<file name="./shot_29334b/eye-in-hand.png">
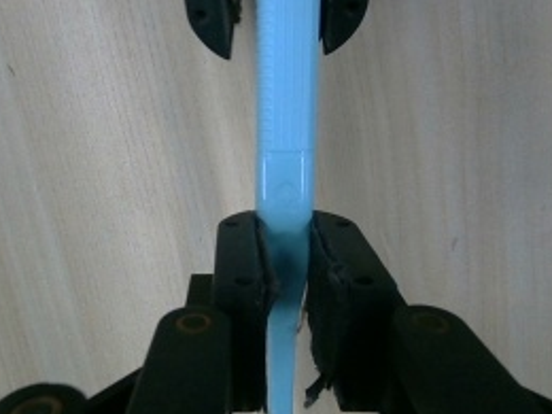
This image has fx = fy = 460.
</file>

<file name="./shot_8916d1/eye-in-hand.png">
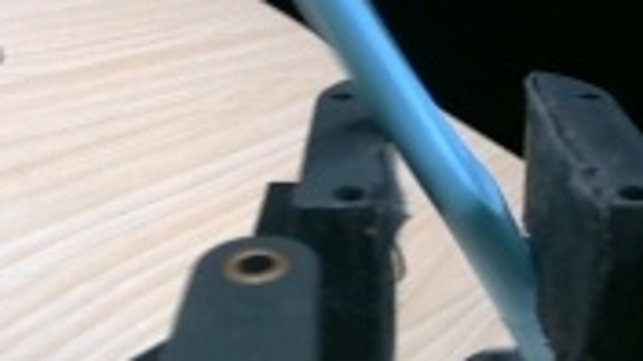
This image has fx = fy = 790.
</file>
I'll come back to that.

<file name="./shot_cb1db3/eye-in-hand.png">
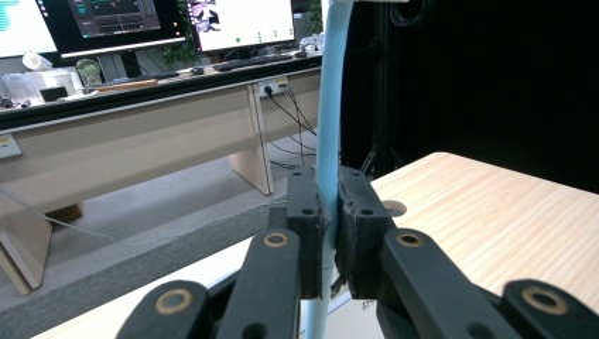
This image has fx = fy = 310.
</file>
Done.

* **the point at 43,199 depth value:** 1.225 m.
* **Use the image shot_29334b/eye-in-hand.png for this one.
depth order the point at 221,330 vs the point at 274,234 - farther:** The point at 274,234.
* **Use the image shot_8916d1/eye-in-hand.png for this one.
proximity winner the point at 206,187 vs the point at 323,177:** The point at 323,177.
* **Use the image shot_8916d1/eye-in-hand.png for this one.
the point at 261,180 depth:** 0.401 m.
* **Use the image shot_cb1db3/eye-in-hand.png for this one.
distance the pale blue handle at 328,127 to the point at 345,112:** 1.430 m.
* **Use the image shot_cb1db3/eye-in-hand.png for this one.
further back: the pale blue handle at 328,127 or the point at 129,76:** The point at 129,76.
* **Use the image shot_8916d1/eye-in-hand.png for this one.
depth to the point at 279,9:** 1.257 m.
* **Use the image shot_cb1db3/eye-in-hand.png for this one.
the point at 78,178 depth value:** 1.264 m.
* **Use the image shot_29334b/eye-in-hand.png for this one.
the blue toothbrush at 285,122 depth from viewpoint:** 0.084 m.
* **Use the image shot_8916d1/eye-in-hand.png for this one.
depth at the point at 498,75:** 1.051 m.
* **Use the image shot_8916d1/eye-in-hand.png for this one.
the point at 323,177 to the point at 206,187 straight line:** 0.305 m.
